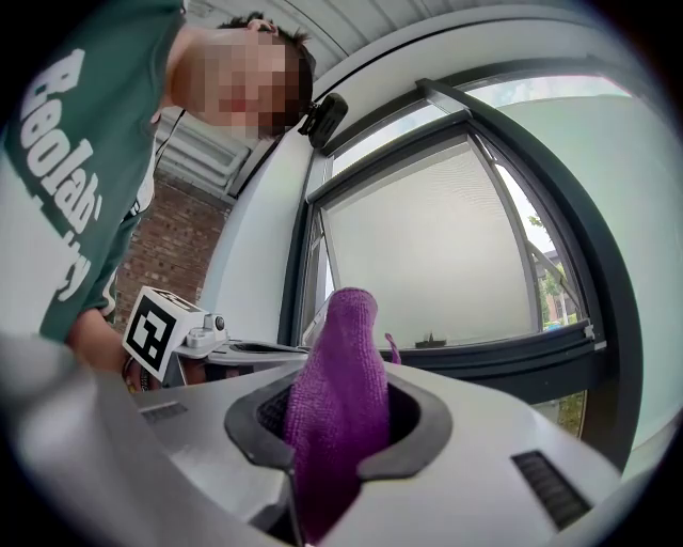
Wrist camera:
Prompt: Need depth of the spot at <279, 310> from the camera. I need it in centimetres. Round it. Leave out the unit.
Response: 56

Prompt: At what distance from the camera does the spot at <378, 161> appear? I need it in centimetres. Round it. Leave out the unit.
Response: 54

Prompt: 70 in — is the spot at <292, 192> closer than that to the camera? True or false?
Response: True.

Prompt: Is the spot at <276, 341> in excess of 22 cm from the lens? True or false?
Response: True.

